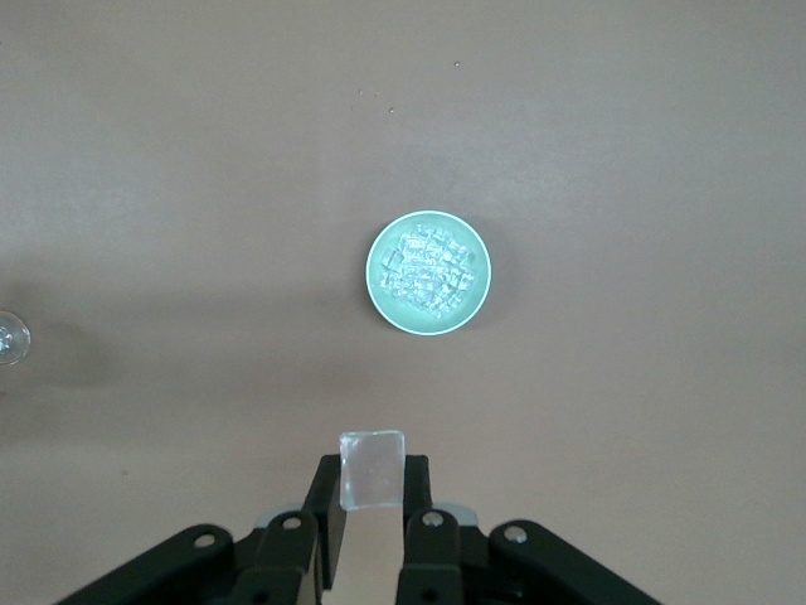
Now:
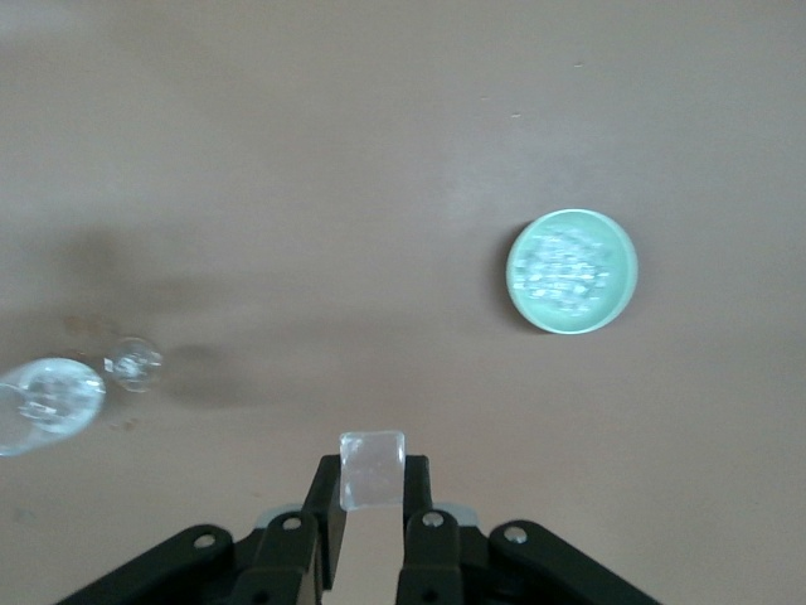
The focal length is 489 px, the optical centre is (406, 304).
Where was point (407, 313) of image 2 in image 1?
[276, 303]
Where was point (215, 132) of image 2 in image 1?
[86, 110]
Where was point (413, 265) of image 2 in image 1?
[283, 256]
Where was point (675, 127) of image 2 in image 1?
[549, 134]
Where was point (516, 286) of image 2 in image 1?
[379, 284]
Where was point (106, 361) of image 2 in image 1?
out of view
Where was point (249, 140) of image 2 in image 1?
[121, 120]
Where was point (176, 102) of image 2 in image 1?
[45, 75]
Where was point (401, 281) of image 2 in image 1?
[270, 271]
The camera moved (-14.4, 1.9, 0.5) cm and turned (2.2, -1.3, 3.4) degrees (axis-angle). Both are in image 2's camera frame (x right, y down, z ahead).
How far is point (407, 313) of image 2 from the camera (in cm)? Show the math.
Match in image 1: (276, 303)
Lens distortion: small
With the camera's turn undone = (276, 303) rotated by (-2.2, 1.3, -3.4) degrees = (288, 329)
Parallax in x = 288 - 407 = -119 px
Pixels from centre = 288 - 406 = -118 px
Depth = (focal length * move right - pixels from centre * move ahead) / parallax = (489 * (-14.4) - (-118) * 0.5) / (-119) = (-7041.6 - (-59)) / (-119) = -6982.6 / (-119) = 58.7 cm
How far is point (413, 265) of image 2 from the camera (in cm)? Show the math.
Match in image 1: (283, 256)
Lens distortion: small
With the camera's turn undone = (283, 256) rotated by (-2.2, 1.3, -3.4) degrees = (293, 282)
Parallax in x = 293 - 413 = -120 px
Pixels from centre = 293 - 406 = -113 px
Depth = (focal length * move right - pixels from centre * move ahead) / parallax = (489 * (-14.4) - (-113) * 0.5) / (-120) = (-7041.6 - (-56.5)) / (-120) = -6985.1 / (-120) = 58.2 cm
